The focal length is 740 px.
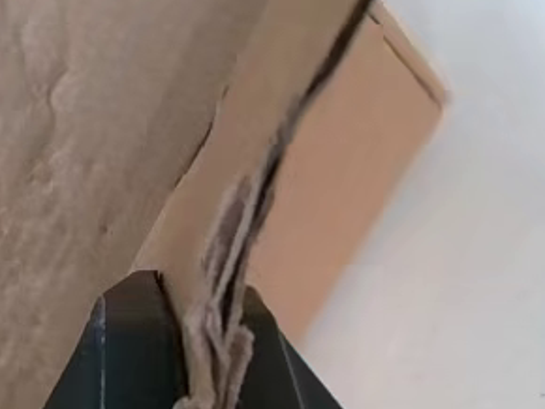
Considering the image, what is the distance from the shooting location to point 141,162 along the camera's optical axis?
11.7 centimetres

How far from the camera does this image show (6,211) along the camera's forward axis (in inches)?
5.01

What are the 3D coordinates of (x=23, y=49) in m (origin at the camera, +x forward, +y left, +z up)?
(0.135, 0.046, 0.029)

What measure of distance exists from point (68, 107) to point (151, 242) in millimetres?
39

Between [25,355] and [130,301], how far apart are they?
4.7cm

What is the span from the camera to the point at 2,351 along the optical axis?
117 mm

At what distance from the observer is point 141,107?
12.0 cm

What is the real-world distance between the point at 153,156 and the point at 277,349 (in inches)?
2.00

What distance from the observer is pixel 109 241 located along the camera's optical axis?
0.376ft

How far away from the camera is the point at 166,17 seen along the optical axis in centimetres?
12.3

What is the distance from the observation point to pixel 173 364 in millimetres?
68

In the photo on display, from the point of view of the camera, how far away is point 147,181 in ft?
0.376

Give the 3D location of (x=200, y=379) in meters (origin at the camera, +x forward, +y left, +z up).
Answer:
(0.067, 0.007, -0.016)

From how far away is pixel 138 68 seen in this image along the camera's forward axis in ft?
0.405

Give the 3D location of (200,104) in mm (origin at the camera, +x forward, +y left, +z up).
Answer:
(114, 11, 15)
